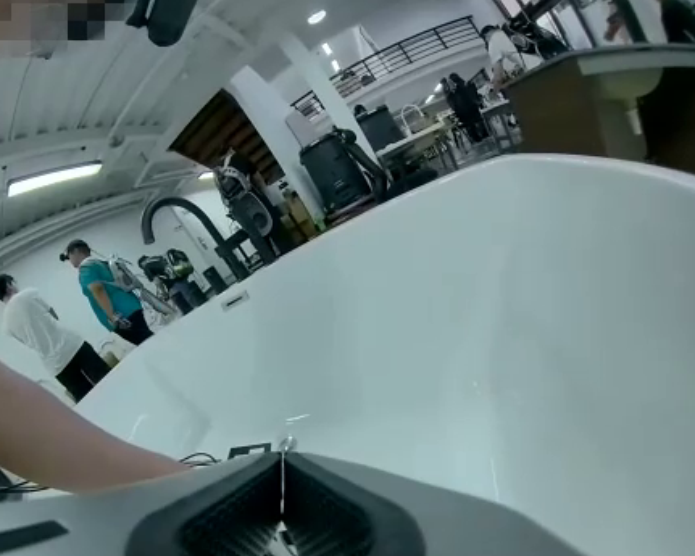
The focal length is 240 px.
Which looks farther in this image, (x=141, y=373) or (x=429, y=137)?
(x=429, y=137)

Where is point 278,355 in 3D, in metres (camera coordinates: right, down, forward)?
(-0.198, 0.223, 0.665)

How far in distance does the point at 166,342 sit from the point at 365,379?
31.47 inches

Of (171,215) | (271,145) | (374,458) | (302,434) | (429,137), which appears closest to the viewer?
(374,458)

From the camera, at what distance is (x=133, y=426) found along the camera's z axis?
0.615 m

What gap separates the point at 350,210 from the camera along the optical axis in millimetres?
3150

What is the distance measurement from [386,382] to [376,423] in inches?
4.80

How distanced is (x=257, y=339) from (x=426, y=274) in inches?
19.27

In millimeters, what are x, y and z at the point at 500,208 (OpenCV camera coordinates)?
(303, -143, 473)

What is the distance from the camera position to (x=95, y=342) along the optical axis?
1.978 meters

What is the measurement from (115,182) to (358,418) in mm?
4390

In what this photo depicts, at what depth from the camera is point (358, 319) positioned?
0.592 meters

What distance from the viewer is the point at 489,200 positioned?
1.581ft

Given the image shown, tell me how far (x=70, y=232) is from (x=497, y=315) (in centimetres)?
441.4

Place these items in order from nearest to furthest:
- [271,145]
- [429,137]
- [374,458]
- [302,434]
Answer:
[374,458]
[302,434]
[429,137]
[271,145]

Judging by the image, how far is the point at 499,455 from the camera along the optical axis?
15.60 inches

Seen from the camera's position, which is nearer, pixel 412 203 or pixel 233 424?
pixel 412 203

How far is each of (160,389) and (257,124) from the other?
10.459 feet

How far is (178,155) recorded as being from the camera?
331.9cm

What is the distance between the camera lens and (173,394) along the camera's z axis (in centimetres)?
81.6

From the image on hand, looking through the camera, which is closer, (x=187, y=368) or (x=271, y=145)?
(x=187, y=368)

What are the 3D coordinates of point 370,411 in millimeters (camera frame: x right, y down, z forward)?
(76, 368, 628)

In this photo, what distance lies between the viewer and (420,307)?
55.6cm
